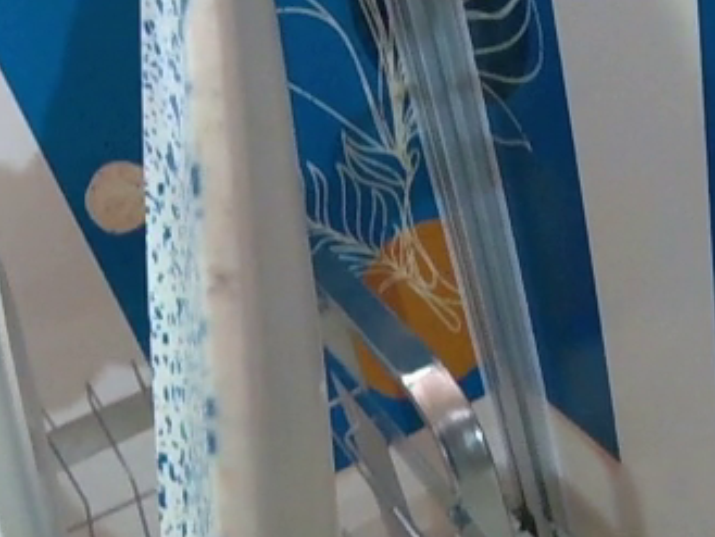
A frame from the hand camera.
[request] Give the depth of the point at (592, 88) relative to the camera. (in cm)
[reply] 48.9 centimetres.
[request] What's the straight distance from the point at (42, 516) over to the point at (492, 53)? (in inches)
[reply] 16.7 inches.
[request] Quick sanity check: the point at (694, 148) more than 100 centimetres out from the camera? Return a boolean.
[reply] False
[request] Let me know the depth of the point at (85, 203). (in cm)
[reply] 56.4 centimetres.
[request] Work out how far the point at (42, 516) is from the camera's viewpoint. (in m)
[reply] 0.260 metres.
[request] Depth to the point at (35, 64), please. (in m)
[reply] 0.520 metres.
